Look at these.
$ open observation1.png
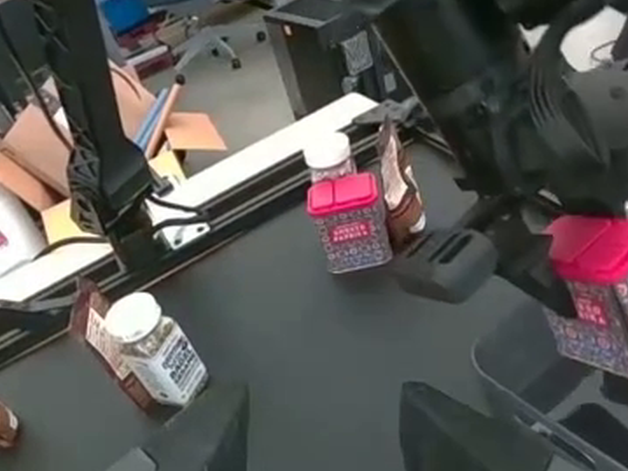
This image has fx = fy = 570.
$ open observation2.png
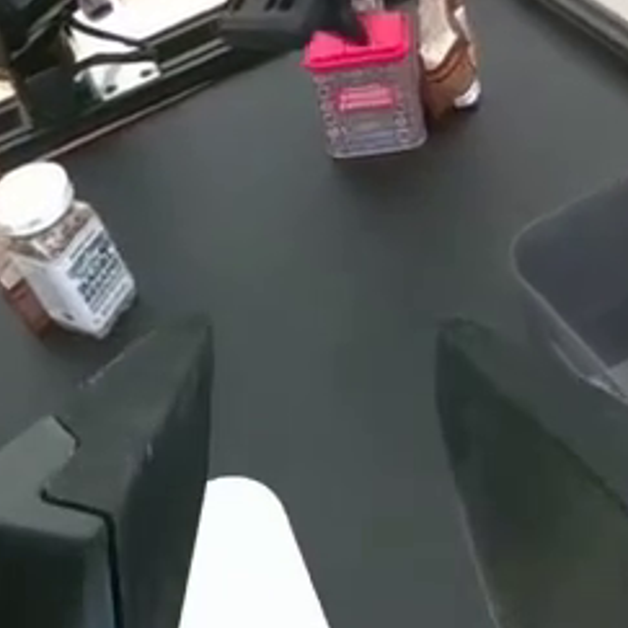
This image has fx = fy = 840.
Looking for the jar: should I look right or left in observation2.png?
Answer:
left
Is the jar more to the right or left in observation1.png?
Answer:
left
